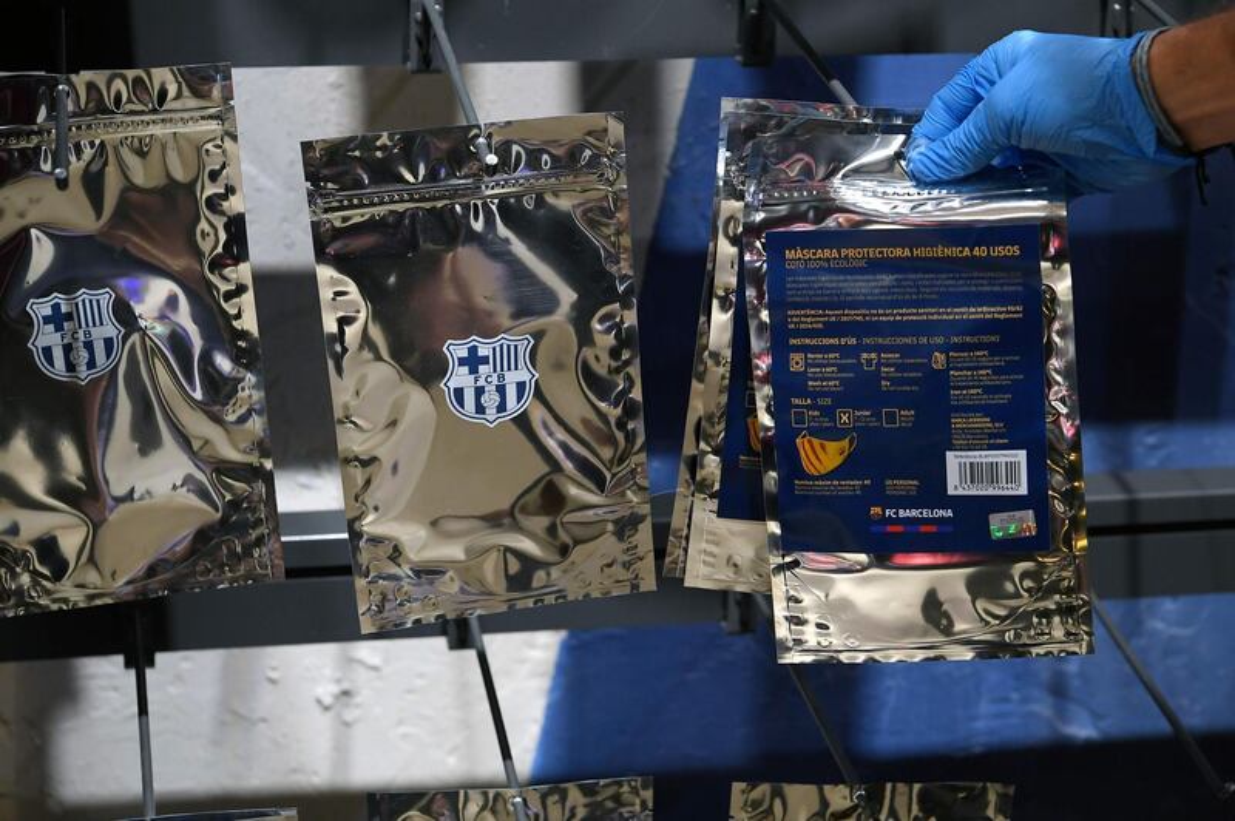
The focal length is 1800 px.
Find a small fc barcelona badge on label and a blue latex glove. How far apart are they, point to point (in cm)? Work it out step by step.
Small fc barcelona badge on label: at (74, 335), depth ≈ 81.0 cm
Blue latex glove: at (1045, 114), depth ≈ 77.8 cm
Offset in the image plane ≈ 43.9 cm
Depth offset = 81.0 - 77.8 = 3.2 cm
Straight-line distance = sqrt(offset in the image plane^2 + depth offset^2) = sqrt(43.9^2 + 3.2^2) = 44.0 cm
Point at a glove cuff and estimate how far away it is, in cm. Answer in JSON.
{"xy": [1152, 96], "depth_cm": 76.6}
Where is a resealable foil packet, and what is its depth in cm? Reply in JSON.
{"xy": [919, 581], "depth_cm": 81.9}
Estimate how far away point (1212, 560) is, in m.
0.964
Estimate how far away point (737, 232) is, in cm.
82.7
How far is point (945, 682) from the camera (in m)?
0.997
